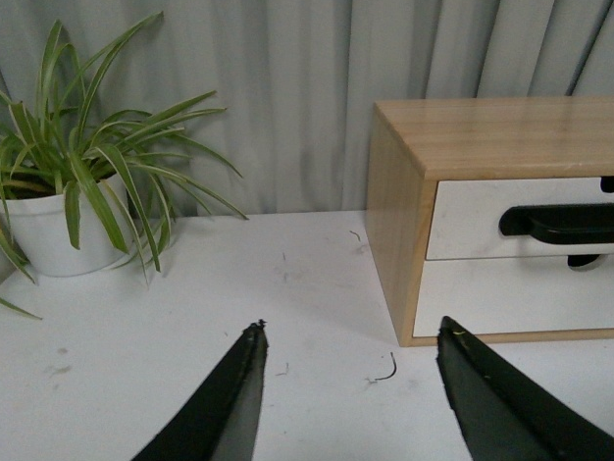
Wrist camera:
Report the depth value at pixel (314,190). 67.5 cm
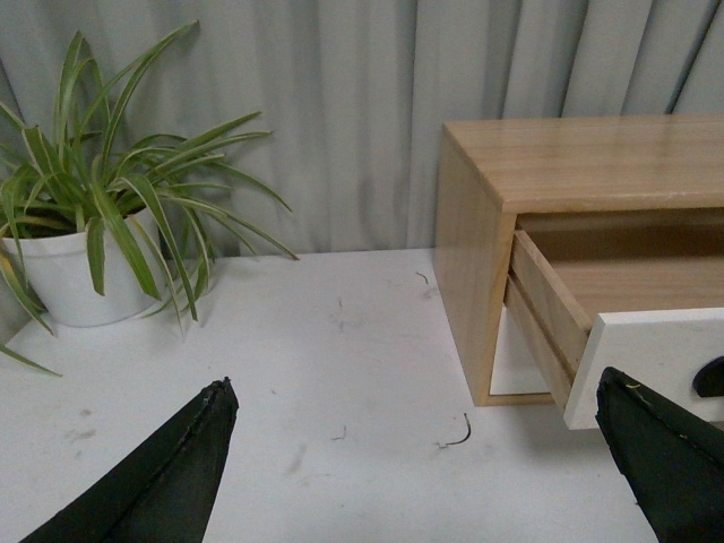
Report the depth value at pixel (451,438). 39.7 cm
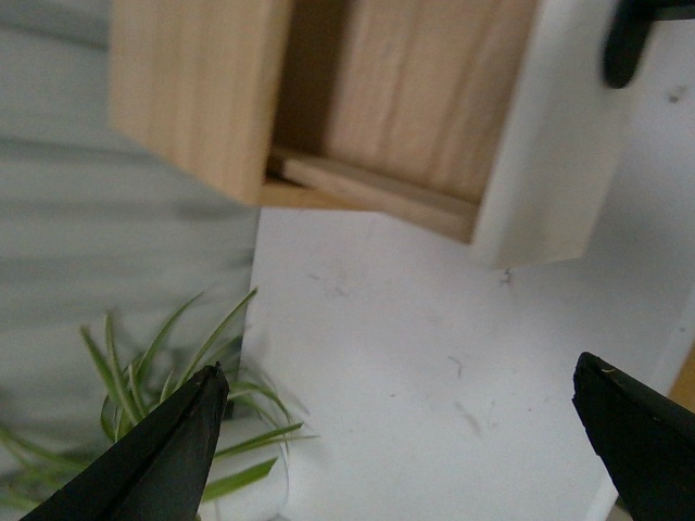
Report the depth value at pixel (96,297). 48.6 cm
